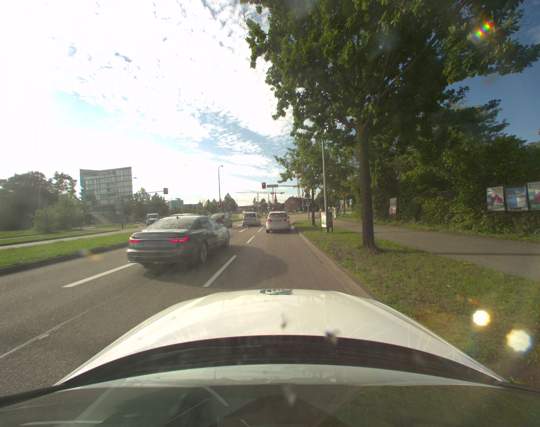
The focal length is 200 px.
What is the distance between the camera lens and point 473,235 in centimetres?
761

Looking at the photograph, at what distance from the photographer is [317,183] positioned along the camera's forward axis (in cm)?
1794

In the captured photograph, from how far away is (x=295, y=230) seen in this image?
16189mm

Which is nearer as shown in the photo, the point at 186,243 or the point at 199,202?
the point at 186,243

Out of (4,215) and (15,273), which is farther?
(4,215)

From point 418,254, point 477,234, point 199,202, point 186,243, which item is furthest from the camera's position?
point 199,202

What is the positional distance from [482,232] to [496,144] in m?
3.25

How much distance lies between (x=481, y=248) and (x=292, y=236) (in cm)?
812

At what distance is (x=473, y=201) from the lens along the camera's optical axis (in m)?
8.31

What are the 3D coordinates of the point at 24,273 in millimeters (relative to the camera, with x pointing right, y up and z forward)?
(-6830, -1656, 5534)

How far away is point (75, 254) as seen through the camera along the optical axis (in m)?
7.54

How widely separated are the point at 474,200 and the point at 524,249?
363 cm

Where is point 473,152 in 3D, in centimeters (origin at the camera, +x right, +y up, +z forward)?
(872, 259, 882)

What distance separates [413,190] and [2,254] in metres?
19.0

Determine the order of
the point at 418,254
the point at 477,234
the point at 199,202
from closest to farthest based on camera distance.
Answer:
1. the point at 418,254
2. the point at 477,234
3. the point at 199,202

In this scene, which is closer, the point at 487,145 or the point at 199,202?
the point at 487,145

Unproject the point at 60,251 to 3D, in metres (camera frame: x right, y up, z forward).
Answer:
(-7.95, -1.44, 7.51)

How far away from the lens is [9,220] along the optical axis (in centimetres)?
4799

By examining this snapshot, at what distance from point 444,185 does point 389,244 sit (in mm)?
6749

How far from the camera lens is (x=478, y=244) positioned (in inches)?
246

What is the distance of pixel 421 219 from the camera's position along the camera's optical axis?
10713 millimetres

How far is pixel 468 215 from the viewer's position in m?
8.17

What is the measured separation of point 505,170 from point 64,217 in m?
48.9
